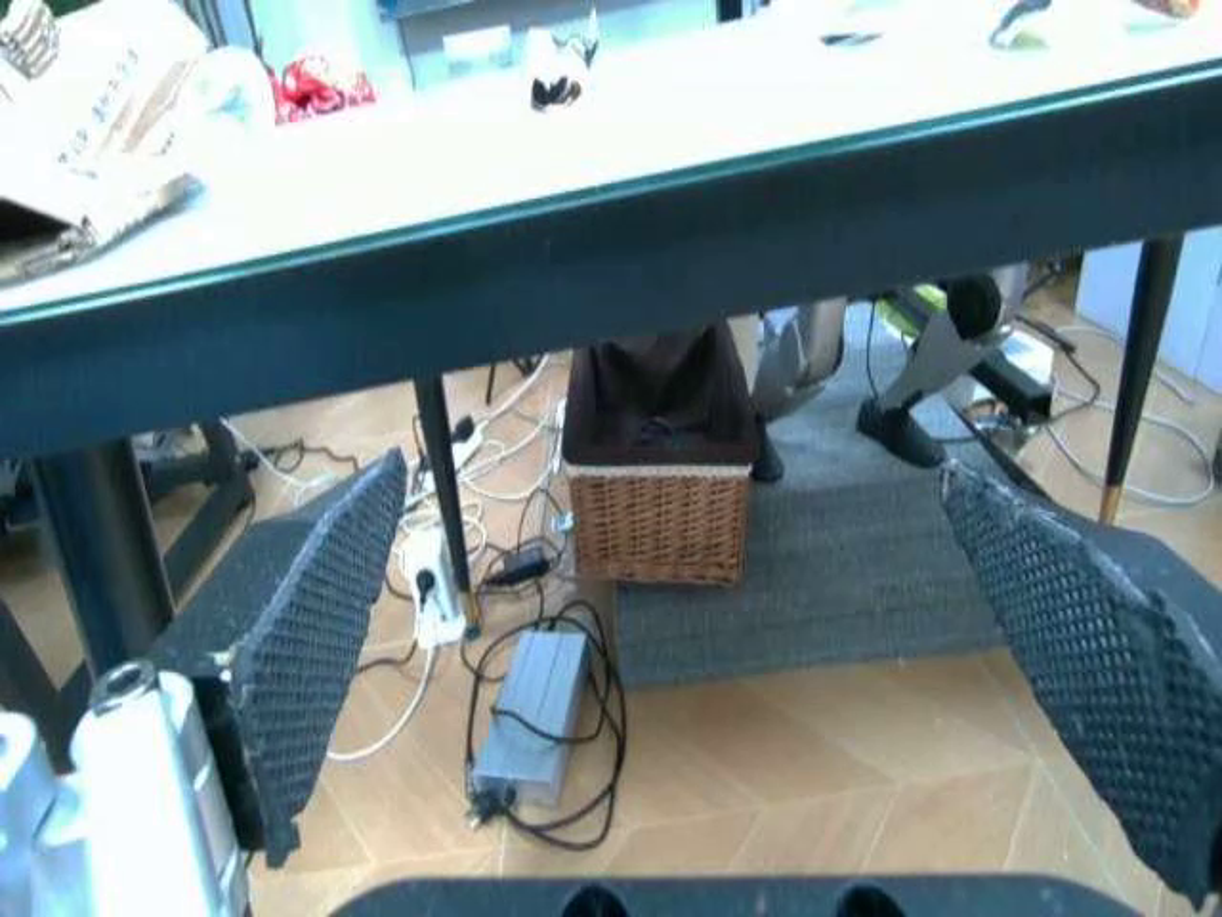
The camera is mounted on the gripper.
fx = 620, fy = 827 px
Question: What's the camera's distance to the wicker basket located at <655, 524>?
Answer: Looks like 41.8 inches.

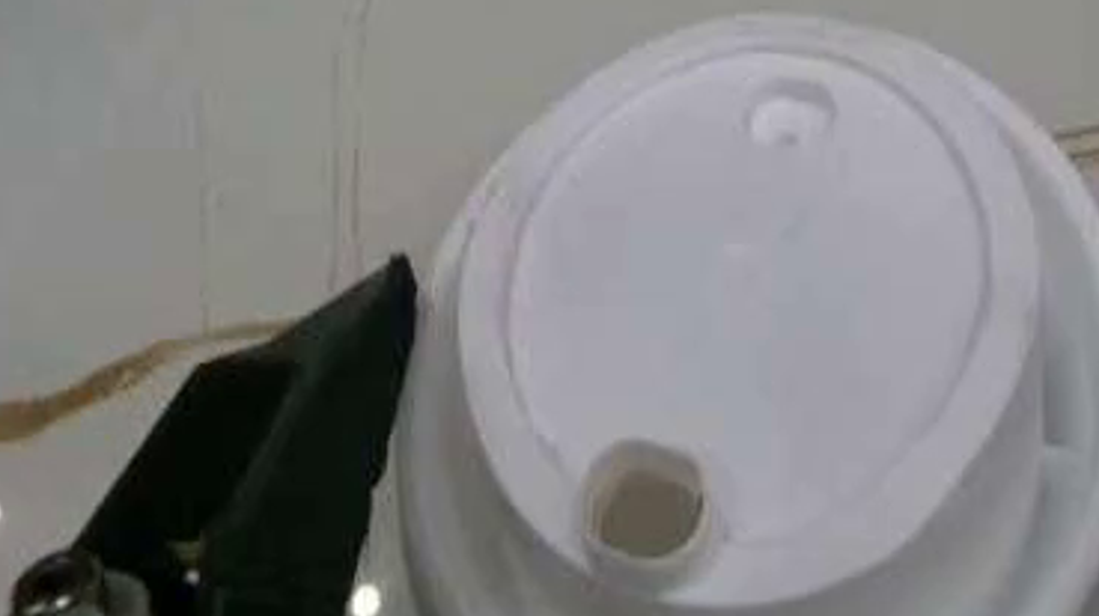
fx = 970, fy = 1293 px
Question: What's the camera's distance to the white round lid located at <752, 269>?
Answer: Looks like 4.5 inches.

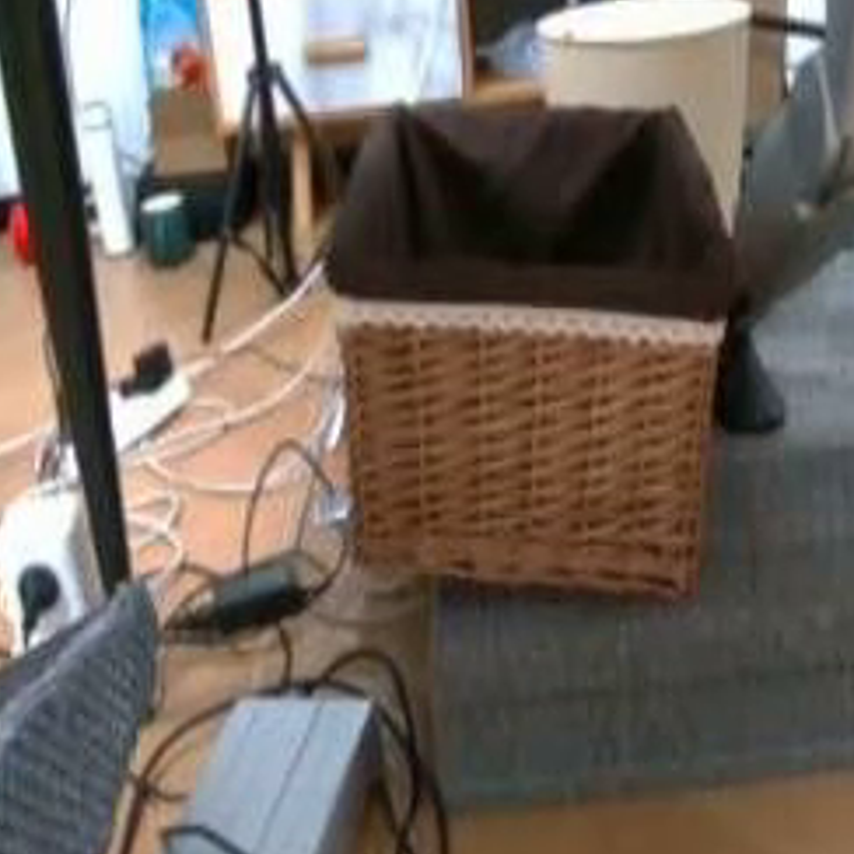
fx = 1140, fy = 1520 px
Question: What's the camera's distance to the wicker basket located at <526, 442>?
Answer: Looks like 36.4 inches.

